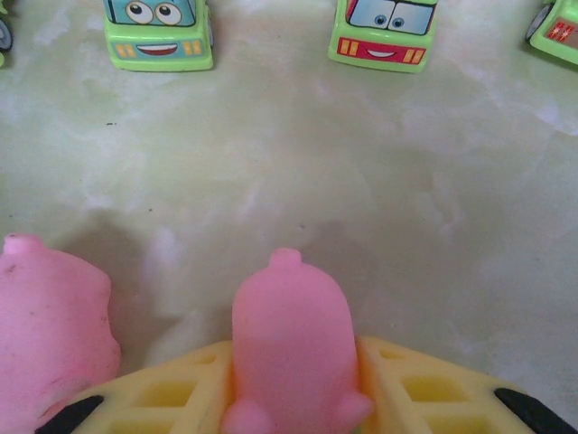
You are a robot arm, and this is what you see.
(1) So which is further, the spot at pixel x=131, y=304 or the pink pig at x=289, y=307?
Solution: the spot at pixel x=131, y=304
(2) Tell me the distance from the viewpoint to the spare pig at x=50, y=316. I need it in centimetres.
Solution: 7.5 centimetres
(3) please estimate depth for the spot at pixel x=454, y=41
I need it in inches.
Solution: 4.5 inches
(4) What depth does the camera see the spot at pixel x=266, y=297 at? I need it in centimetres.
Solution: 7.4 centimetres
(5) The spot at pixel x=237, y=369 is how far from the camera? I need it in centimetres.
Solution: 7.3 centimetres
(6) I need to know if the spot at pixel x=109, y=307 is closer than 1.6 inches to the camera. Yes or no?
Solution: no
